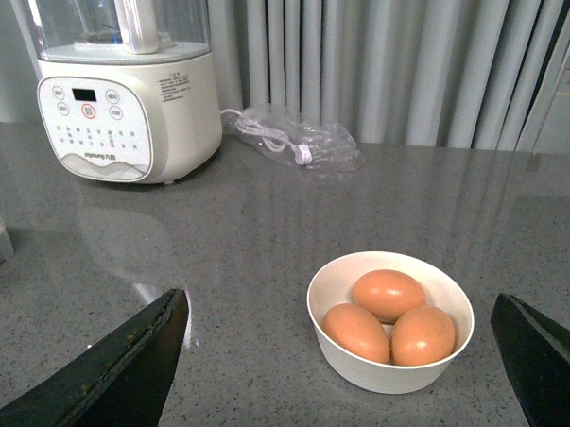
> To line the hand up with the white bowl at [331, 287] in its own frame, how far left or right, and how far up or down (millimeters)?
It's 14 mm right and 130 mm down in the gripper's frame.
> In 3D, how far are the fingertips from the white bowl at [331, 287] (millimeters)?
It's 207 mm.
